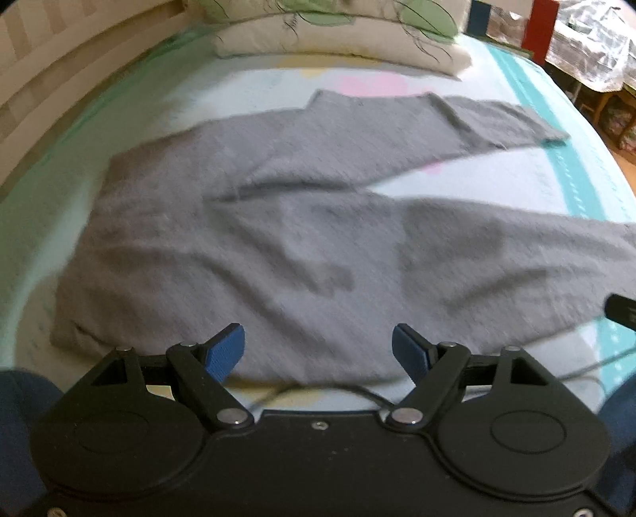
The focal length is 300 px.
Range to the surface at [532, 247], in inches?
12.1 in.
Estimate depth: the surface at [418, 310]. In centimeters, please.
28.5 cm.
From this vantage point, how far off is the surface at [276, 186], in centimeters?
35.1 cm.
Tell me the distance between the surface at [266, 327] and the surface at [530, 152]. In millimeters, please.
516 mm.
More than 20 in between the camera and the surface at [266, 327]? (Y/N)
N.
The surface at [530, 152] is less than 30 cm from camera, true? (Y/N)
N.
